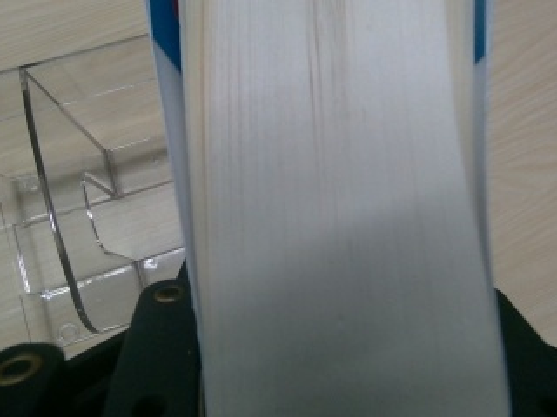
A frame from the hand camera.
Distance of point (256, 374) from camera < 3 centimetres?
No
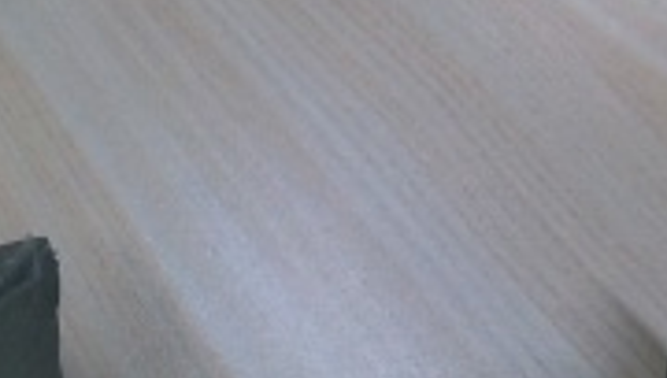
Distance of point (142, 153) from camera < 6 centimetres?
No
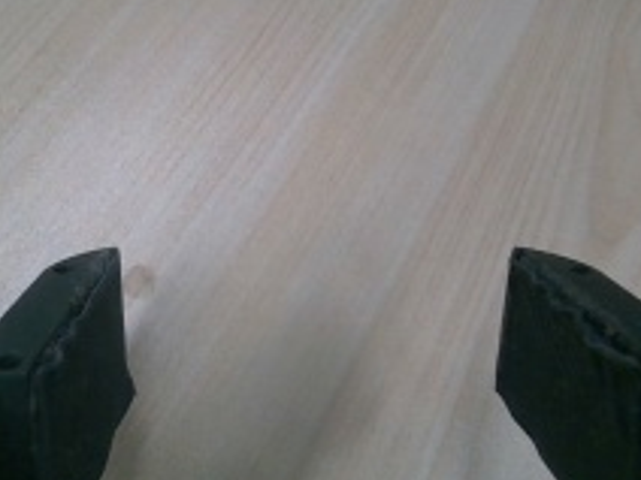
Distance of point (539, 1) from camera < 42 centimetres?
Yes
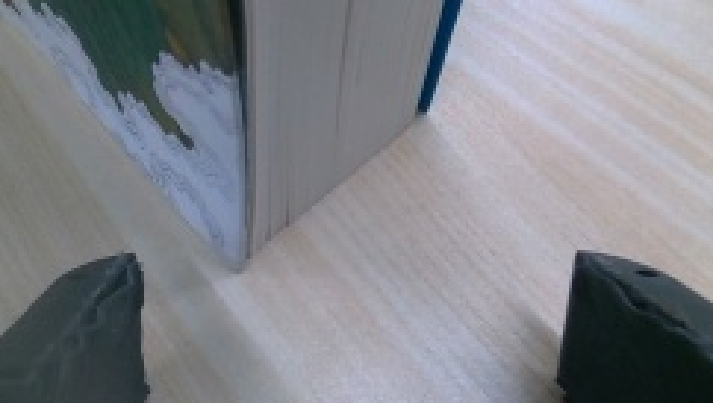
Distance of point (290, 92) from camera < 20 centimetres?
Yes
